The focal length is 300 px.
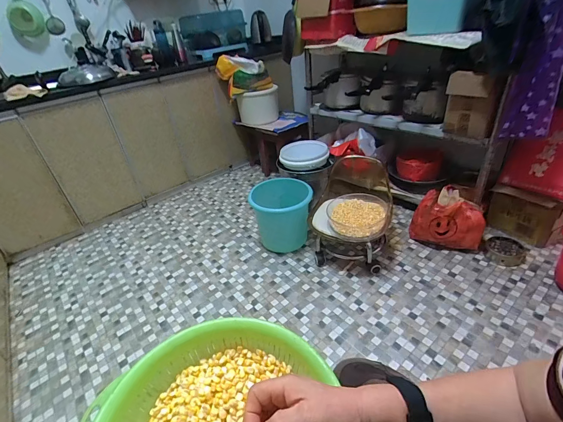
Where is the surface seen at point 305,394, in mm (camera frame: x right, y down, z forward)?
(25, 193, 318)

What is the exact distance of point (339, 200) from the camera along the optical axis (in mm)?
1367

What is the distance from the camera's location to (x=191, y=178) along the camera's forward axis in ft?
7.07

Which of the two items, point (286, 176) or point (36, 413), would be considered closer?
point (36, 413)

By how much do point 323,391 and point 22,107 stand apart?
1766mm

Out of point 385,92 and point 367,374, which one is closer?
point 367,374

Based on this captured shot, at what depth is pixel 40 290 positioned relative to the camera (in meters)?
1.44

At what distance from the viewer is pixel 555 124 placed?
107.8cm

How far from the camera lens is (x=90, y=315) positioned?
1.29m

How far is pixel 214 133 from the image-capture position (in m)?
2.10

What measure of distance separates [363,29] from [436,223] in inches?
34.59

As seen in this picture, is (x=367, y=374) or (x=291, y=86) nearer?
(x=367, y=374)

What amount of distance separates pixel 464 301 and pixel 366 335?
1.289 ft

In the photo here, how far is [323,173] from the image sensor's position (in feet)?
5.29

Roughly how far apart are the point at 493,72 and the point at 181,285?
1511 millimetres

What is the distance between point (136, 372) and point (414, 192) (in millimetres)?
1463

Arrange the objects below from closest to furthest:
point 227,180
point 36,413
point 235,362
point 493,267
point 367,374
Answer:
point 235,362 → point 367,374 → point 36,413 → point 493,267 → point 227,180

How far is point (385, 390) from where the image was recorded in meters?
0.34

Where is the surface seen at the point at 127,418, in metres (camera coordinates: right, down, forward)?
(-0.205, 0.276, 0.404)

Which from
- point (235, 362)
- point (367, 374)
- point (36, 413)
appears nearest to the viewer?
point (235, 362)

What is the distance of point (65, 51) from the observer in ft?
5.77

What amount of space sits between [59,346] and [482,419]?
1.41 m

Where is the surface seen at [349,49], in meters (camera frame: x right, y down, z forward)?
(0.318, -0.750, 1.408)
